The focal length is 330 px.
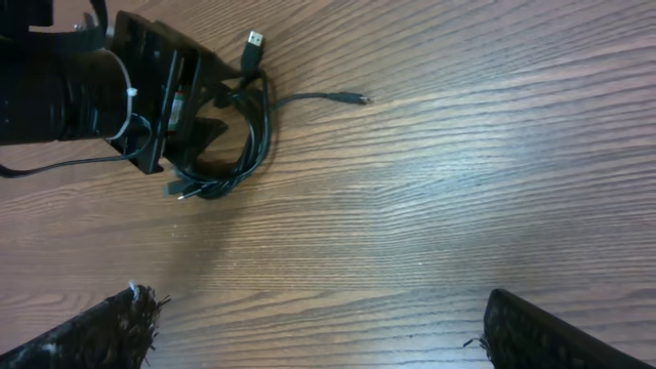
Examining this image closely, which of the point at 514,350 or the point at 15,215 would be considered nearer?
the point at 514,350

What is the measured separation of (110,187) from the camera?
0.456 metres

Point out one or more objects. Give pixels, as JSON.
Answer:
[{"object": "cables", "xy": [251, 133]}]

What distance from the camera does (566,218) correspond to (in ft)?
0.782

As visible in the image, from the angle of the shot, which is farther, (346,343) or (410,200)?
(346,343)

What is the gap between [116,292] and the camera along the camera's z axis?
1.466ft

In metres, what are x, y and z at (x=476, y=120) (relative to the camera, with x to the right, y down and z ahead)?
(0.121, -0.050, 0.265)

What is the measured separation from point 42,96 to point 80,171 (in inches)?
15.05

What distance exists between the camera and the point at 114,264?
1.474 ft

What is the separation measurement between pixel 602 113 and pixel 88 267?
611 millimetres

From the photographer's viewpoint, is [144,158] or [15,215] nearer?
[144,158]

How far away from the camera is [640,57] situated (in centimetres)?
22.4

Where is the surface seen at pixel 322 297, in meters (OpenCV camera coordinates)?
(-0.002, 0.110, 0.318)

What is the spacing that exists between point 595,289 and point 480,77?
0.175 meters

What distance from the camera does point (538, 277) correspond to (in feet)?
0.802

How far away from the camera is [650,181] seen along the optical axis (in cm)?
21.9

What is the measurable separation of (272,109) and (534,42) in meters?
0.236

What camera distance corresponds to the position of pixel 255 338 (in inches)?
13.76
